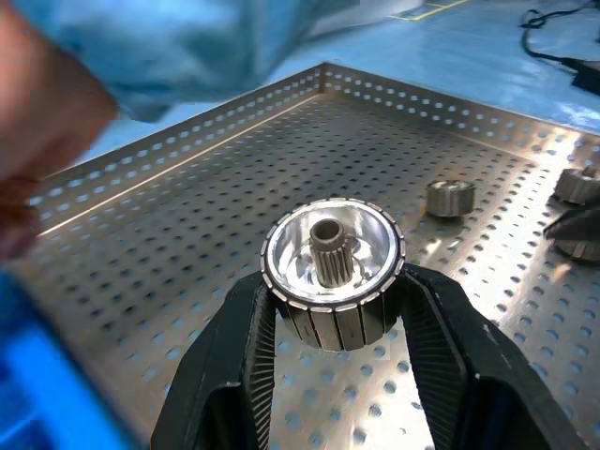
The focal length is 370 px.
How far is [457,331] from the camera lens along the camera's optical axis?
0.227 feet

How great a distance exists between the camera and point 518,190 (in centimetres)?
33.9

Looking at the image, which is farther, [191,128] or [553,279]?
[191,128]

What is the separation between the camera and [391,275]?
0.300 feet

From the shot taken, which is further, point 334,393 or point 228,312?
point 334,393

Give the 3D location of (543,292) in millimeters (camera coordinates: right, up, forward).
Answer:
(168, -43, 254)

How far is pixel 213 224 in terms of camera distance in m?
0.31

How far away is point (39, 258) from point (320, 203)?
0.27 metres

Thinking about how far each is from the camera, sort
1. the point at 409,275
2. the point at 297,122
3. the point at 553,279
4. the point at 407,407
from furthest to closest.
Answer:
the point at 297,122 → the point at 553,279 → the point at 407,407 → the point at 409,275

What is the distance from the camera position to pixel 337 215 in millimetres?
110

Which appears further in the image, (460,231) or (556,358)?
(460,231)

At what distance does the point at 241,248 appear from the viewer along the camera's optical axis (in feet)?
0.94

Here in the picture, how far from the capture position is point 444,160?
1.245ft

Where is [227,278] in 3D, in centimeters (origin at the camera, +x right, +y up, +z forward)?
(-5.2, -3.5, 26.3)

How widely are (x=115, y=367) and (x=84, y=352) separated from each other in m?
0.03

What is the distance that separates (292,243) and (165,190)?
27.1 centimetres

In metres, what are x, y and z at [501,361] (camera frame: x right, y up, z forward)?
(0.035, -0.023, 0.064)

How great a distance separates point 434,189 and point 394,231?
221mm

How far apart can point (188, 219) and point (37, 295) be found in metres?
0.12

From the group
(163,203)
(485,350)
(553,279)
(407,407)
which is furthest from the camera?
(163,203)

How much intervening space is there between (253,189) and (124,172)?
12.5cm

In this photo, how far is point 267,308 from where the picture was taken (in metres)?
0.09

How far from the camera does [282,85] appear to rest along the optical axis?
476mm
